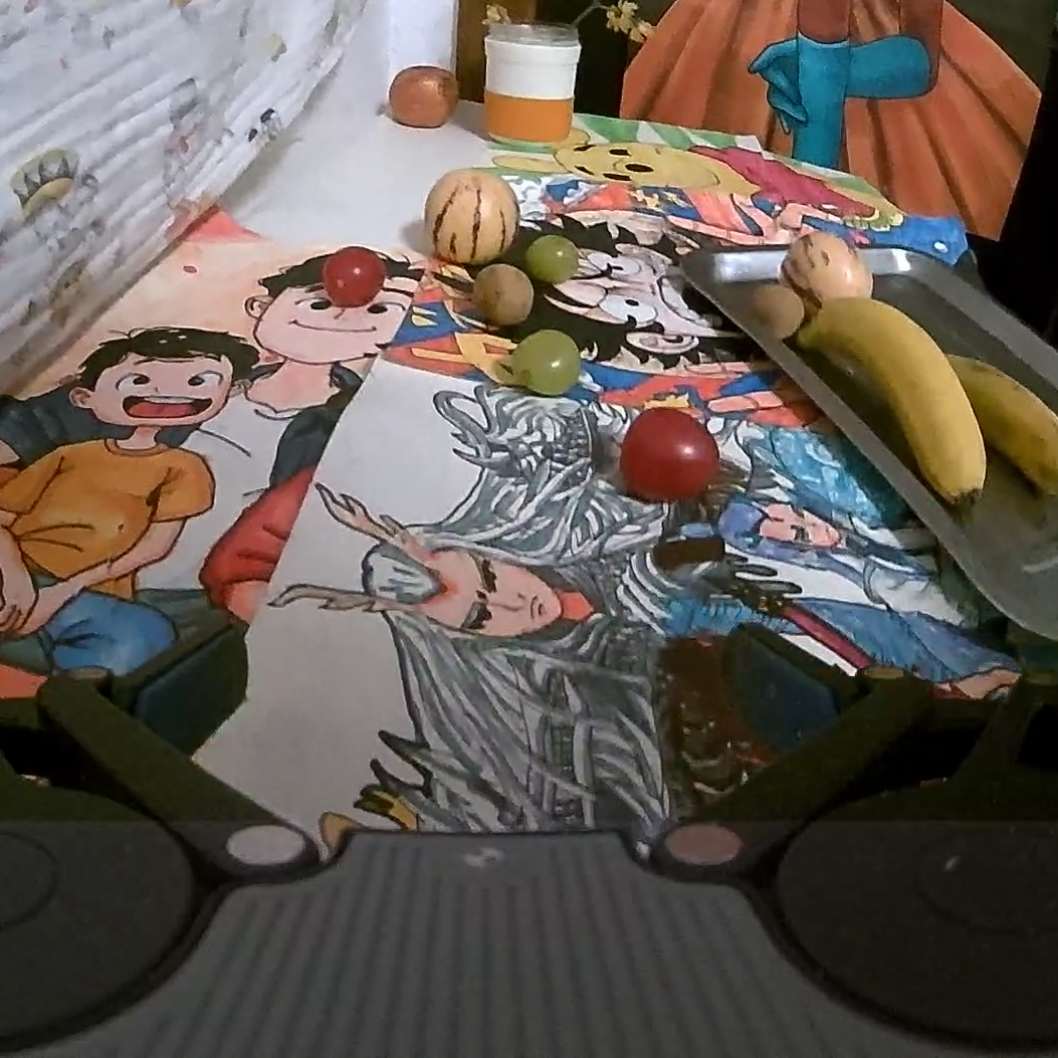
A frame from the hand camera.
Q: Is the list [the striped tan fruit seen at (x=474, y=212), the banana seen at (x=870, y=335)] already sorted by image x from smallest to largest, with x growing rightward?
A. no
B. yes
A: B
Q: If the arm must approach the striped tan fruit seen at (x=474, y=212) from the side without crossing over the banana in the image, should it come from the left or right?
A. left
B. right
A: A
